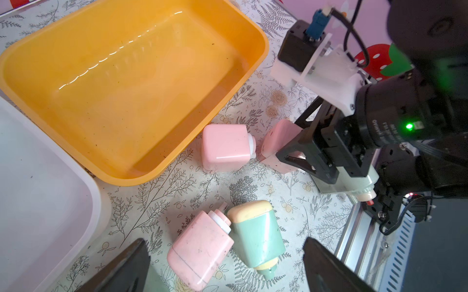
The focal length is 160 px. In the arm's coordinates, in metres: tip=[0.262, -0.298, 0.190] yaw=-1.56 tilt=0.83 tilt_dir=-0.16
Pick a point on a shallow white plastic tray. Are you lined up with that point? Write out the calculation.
Shallow white plastic tray: pixel (54, 206)
Where the gripper would land if it went straight down: (212, 229)
Error right in the image ≈ -0.214 m
Error up in the image ≈ 0.026 m
Image right, in the arm's axes = (cos(yaw), sin(yaw)) = (cos(-1.56), sin(-1.56)) = (0.011, -1.000)
Image up, in the arm's axes = (-sin(yaw), cos(yaw)) = (1.000, 0.011)
Move = error right * image right + error up * image up = -0.214 * (0.011, -1.000) + 0.026 * (1.000, 0.011) = (0.024, 0.214) m
Target = tip + move = (0.262, -0.298) + (0.024, 0.214) = (0.286, -0.084) m
Length of the move = sqrt(0.024^2 + 0.214^2) = 0.215 m
Lined up (within 0.02 m)? 0.215 >= 0.02, so no
